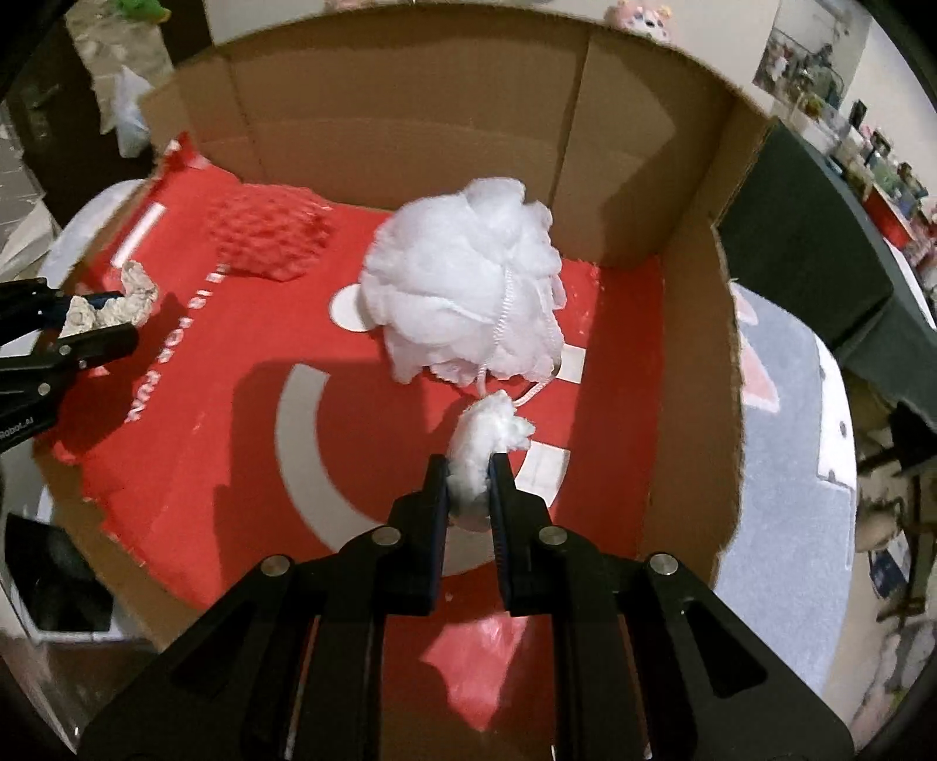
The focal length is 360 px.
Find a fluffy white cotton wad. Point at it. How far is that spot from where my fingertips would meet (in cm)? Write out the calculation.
Where the fingertips would meet: pixel (468, 473), depth ~ 12.9 cm
Fluffy white cotton wad: pixel (485, 439), depth ~ 11.8 cm
Forward = object depth - fingertip depth = 11.8 - 12.9 = -1.1 cm
Right of the fingertips ~ 0.6 cm
Down from the fingertips ~ -1.5 cm
Distance = sqrt(forward**2 + right**2 + down**2) = sqrt((-1.1)**2 + 0.6**2 + (-1.5)**2) = 2.0 cm
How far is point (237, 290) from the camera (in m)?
0.19
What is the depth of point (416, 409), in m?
0.16
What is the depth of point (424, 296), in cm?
12.9
